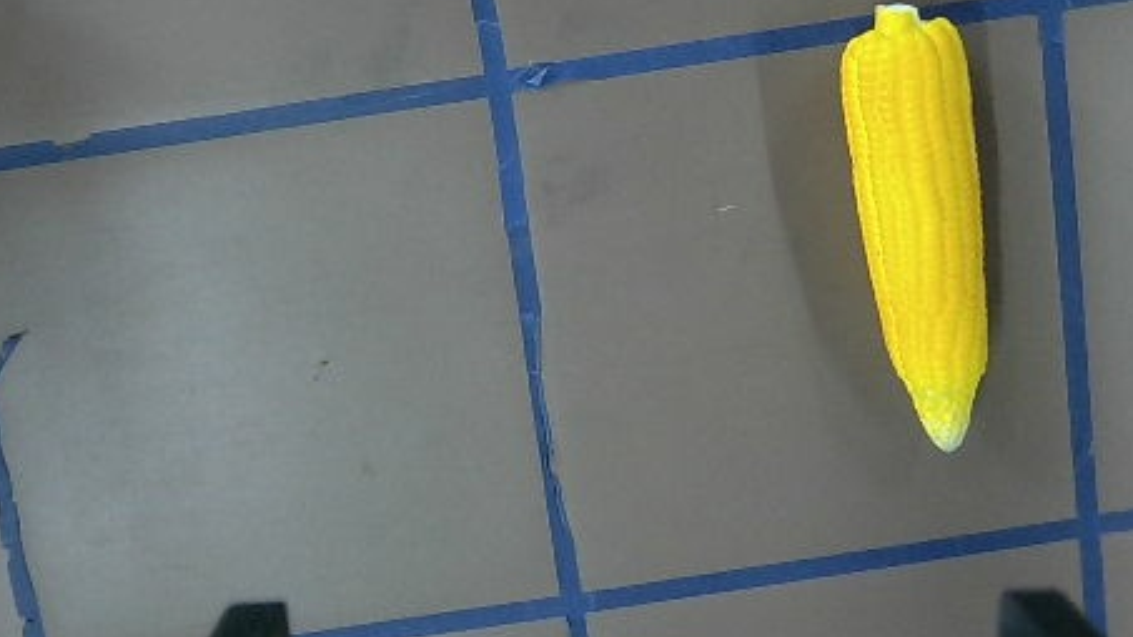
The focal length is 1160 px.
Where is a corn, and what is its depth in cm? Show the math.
Location: (906, 76)
Edges: (897, 7), (941, 446)
Apparent size = sqrt((941 - 897)**2 + (446 - 7)**2) = 441 px
Physical size ~ 18.5 cm
Distance = focal length * physical size / apparent size = 1160 * 18.5 / 441 = 48.7 cm
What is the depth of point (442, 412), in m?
0.516
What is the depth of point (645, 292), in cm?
50.9
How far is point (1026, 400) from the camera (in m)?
0.520
